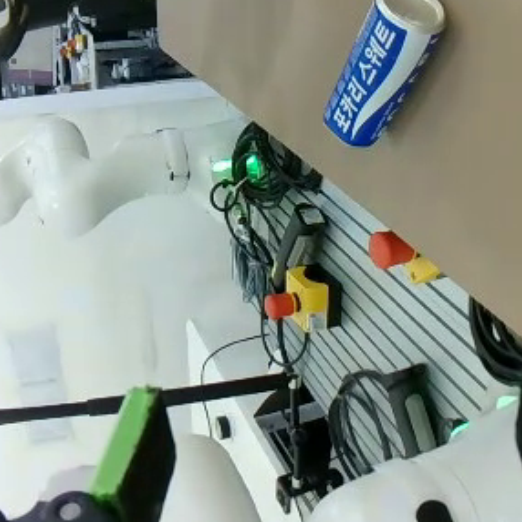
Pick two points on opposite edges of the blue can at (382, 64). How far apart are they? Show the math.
True size: about 5.2 cm
Endpoints: (352, 49), (414, 81)
Apparent size = sqrt((414 - 352)^2 + (81 - 49)^2) = 70 px
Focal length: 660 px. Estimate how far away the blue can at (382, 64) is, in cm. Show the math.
Distance = focal length * true size / apparent size = 660 * 5.2 / 70 = 49.0 cm
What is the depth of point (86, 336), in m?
2.372
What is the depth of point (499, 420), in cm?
51.8
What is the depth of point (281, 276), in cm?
102.3
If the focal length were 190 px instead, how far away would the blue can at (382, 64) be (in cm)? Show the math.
Distance = focal length * true size / apparent size = 190 * 5.2 / 70 = 14.1 cm
